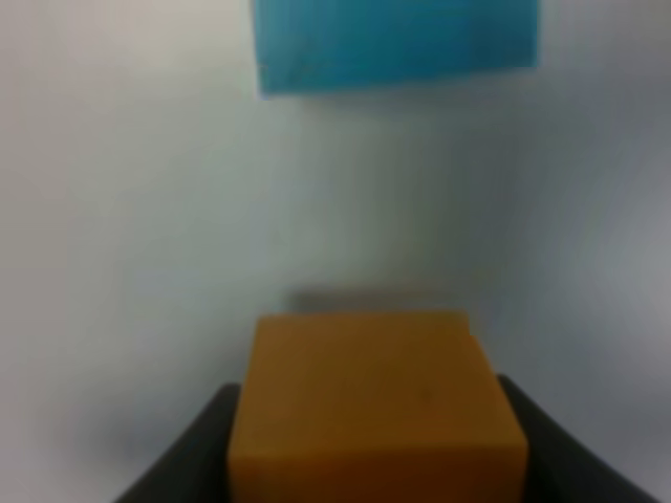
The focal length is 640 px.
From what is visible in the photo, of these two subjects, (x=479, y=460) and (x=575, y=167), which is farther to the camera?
(x=575, y=167)

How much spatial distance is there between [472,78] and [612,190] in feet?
0.134

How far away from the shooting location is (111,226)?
0.439 feet

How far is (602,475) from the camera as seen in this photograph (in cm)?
9.7

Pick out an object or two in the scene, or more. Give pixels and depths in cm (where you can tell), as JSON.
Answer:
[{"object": "orange cube", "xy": [377, 402], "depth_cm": 10.0}, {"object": "blue cube", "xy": [397, 41]}]

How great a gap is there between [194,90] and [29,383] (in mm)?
75

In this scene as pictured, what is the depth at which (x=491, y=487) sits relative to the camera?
95 millimetres

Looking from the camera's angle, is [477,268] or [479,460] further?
[477,268]

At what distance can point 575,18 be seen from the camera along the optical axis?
0.420 feet

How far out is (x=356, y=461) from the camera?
3.60 inches

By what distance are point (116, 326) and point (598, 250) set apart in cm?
10.9

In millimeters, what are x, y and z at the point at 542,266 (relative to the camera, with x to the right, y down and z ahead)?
(46, 3, 145)

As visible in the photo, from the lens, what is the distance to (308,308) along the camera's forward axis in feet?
0.471

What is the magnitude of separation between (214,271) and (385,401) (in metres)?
0.055

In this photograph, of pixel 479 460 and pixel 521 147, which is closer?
pixel 479 460

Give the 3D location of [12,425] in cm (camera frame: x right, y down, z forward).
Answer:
(-7.4, 3.9, 14.6)

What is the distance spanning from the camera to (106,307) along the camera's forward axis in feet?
0.457

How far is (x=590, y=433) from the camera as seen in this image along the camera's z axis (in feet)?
0.349
